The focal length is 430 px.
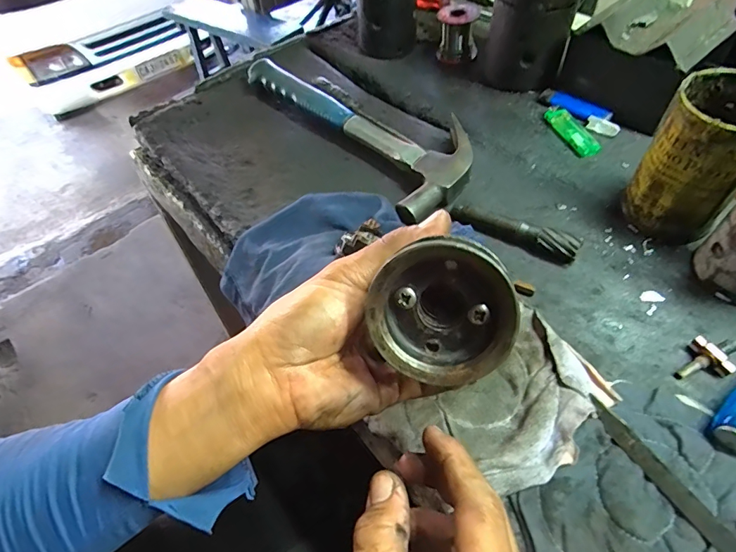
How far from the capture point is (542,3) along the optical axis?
45.1cm

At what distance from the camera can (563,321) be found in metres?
0.345

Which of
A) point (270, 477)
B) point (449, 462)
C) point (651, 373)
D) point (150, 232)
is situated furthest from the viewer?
point (150, 232)

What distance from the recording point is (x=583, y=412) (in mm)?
279

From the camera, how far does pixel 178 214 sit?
20.38 inches

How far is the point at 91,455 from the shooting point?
0.771ft

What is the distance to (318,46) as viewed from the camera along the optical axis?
663 mm

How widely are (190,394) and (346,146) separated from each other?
0.360 m

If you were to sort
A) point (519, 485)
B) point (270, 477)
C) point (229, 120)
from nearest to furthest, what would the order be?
point (519, 485)
point (270, 477)
point (229, 120)

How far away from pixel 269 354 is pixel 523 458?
0.173 metres

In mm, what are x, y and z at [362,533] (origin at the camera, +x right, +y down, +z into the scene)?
(-3, 113, 191)

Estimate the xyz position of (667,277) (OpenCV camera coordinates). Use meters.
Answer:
(0.248, 0.001, 0.358)

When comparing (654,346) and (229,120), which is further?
(229,120)

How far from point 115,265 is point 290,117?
4.468 ft

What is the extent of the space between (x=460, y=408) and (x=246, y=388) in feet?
0.489

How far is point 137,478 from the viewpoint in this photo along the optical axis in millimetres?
225

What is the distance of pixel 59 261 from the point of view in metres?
1.997

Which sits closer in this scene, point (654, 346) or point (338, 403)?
point (338, 403)

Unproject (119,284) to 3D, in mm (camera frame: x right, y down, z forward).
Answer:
(-894, 32, 1561)

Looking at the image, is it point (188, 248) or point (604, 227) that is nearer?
point (604, 227)

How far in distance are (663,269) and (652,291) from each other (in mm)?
28

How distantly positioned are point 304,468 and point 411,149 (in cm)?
35.6

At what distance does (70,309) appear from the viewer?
148.7 centimetres
